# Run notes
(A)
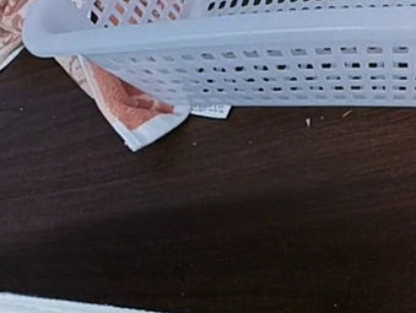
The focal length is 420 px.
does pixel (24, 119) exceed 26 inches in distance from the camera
No.

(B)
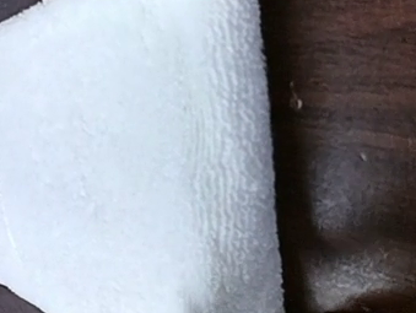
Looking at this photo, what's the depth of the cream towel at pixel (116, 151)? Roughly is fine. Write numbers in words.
Four inches.

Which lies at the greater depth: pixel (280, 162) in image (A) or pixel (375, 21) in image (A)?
Pixel (280, 162) in image (A).

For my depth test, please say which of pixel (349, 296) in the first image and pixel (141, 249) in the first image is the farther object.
Pixel (141, 249) in the first image.

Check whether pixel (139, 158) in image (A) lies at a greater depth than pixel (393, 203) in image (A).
Yes.

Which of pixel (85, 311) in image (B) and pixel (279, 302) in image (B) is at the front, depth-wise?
Pixel (279, 302) in image (B).

